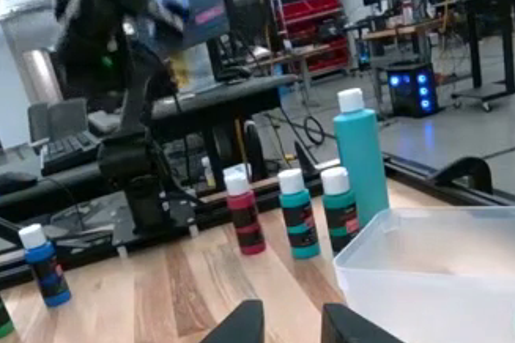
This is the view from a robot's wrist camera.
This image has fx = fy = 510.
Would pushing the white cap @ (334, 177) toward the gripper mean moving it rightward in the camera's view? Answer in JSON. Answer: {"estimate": "no"}
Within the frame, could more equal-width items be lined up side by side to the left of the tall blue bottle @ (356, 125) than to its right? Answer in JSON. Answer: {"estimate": "yes"}
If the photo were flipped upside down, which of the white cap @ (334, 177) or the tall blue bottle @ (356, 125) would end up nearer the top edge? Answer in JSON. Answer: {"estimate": "the white cap"}
